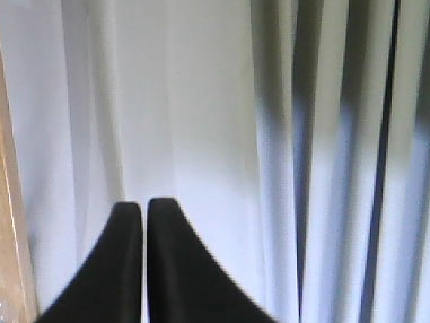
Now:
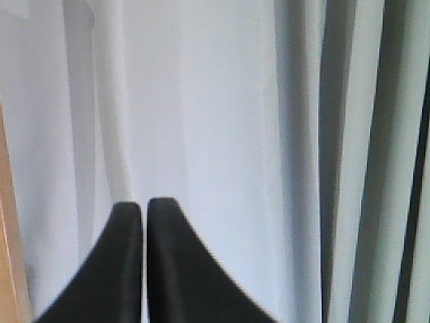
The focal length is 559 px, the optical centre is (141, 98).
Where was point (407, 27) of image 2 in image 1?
[371, 19]
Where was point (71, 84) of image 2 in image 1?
[68, 68]
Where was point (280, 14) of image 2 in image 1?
[257, 6]
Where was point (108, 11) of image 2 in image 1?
[102, 2]
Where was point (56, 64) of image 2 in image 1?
[55, 51]
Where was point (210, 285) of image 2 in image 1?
on the gripper
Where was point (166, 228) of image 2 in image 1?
on the gripper
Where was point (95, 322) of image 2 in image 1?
on the gripper
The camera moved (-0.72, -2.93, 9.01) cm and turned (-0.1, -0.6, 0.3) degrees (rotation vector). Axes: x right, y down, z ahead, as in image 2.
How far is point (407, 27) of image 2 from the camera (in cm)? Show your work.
In image 1: (371, 19)
Lens distortion: small
Corrected for the turn = (371, 19) rotated by (0.1, 0.6, -0.3) degrees = (378, 16)
Shift in x = 378 − 407 = -29 px
Pixels from centre = 378 − 141 = 237 px
Depth = (focal length × move right − pixels from centre × move ahead) ÷ shift = (559 × (-0.72) − 237 × 9.01) ÷ (-29) = (-402.48 − 2135.37) ÷ (-29) = -2537.85 ÷ (-29) = 87.5 cm
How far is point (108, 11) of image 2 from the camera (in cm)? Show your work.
In image 1: (102, 2)
Lens distortion: small
Corrected for the turn = (102, 2) rotated by (0.1, 0.6, -0.3) degrees = (107, 1)
Shift in y = 1 − 11 = -10 px
Pixels from centre = 1 − 98 = -97 px
Depth = (focal length × move down − pixels from centre × move ahead) ÷ shift = (559 × (-2.93) − (-97) × 9.01) ÷ (-10) = (-1637.87 − (-873.97)) ÷ (-10) = -763.9 ÷ (-10) = 76.4 cm
